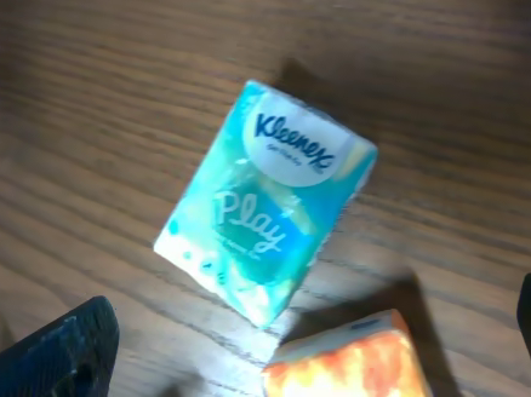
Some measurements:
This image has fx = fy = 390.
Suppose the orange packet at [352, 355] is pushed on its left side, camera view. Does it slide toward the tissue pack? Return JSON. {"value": "no"}
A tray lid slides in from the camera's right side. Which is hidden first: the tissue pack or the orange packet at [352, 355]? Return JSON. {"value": "the orange packet"}
